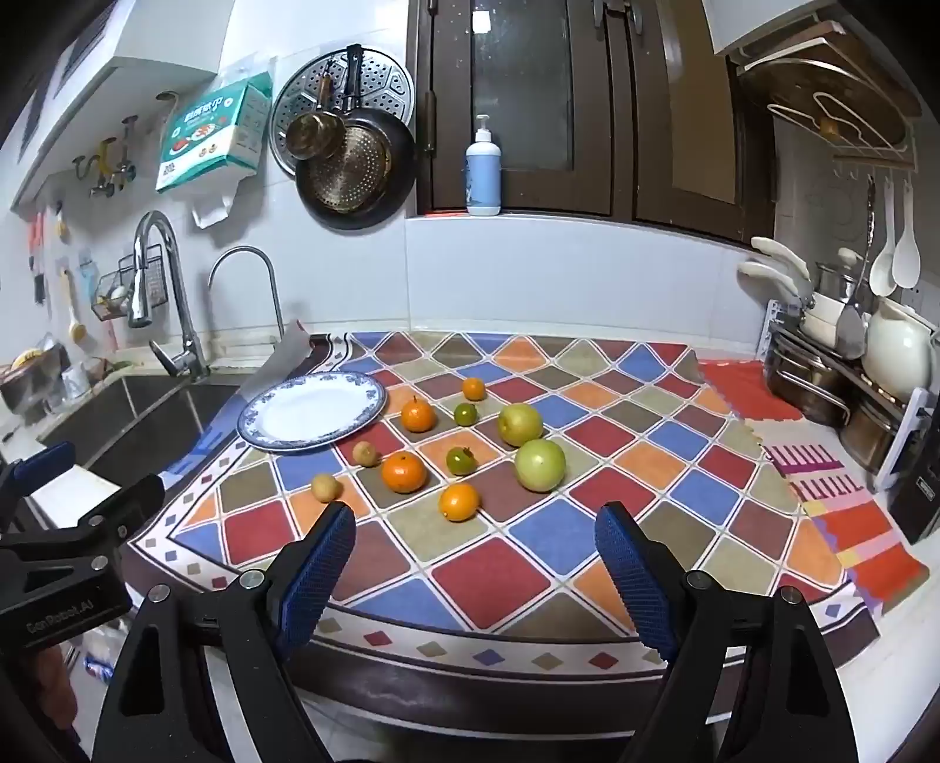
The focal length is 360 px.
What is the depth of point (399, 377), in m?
0.572
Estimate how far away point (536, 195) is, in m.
0.579
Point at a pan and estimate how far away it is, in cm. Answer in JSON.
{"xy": [353, 189], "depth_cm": 49.5}
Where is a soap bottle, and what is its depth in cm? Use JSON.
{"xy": [484, 157], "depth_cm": 49.8}
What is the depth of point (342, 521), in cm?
9.8
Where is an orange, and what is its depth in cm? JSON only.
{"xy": [403, 470], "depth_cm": 33.0}
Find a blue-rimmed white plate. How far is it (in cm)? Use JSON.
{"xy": [308, 411], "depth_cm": 47.3}
